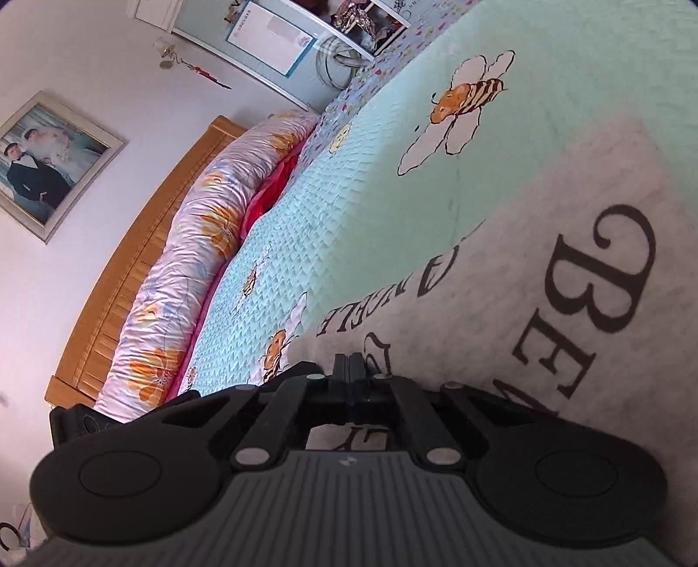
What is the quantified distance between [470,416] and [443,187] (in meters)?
0.194

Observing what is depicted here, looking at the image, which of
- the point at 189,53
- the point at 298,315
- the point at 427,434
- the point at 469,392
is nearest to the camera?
the point at 427,434

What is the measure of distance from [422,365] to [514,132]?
176 millimetres

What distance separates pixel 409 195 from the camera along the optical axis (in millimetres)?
269

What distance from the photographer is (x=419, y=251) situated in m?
0.219

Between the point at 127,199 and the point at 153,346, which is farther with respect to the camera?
the point at 127,199

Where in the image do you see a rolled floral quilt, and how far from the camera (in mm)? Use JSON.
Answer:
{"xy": [193, 261], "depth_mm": 947}

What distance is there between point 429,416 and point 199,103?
92.90 inches

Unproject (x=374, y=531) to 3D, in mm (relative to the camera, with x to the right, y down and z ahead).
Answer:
(3, 38, 40)

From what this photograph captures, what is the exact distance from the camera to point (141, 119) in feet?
4.946

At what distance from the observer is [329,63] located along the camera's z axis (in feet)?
6.505

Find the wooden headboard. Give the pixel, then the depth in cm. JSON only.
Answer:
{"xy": [130, 270], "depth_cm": 117.1}

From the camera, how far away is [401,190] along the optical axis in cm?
28.6

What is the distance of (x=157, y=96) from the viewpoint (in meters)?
1.598

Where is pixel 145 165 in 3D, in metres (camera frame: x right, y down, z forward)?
(-1.158, -0.673, 1.471)

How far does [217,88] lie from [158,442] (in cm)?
251.7

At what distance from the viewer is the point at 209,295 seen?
0.980m

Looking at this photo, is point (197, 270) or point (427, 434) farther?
point (197, 270)

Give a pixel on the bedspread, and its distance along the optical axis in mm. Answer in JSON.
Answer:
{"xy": [349, 209], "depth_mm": 377}

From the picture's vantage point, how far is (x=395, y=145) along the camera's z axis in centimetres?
36.6
